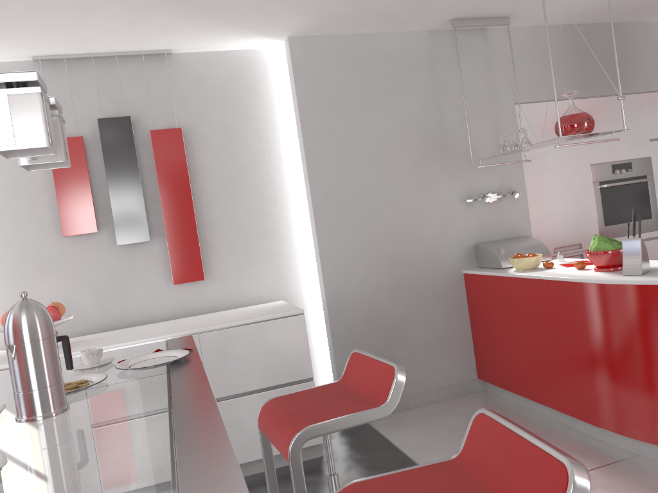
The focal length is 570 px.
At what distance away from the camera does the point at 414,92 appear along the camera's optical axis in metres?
3.99

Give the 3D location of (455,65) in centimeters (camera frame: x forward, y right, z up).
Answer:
(408, 90, 130)

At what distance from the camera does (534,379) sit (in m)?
3.45

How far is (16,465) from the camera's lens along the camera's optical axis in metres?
0.99

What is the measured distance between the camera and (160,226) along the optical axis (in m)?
3.70

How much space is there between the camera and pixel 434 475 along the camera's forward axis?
1.29 meters

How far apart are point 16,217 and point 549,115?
3.75 meters

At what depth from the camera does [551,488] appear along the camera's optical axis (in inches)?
41.1

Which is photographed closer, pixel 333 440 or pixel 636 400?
pixel 636 400

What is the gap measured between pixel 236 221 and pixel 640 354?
97.8 inches

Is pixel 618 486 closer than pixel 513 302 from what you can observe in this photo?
Yes

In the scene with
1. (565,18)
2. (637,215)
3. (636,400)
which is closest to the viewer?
(636,400)

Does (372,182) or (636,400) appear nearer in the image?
(636,400)

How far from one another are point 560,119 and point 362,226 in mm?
1390

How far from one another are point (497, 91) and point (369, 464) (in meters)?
2.75

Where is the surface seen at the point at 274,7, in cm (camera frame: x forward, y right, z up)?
(322, -31, 135)

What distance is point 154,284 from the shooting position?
12.1 feet

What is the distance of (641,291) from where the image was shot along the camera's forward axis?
2635 millimetres

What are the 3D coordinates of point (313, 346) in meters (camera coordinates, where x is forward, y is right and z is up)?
(3.99, -0.11, -0.70)

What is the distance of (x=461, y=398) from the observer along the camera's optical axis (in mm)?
4010

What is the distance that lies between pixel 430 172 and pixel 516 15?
1.24 meters

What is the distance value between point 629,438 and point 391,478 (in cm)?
210

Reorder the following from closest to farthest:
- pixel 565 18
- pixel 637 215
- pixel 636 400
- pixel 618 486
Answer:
pixel 618 486, pixel 636 400, pixel 565 18, pixel 637 215
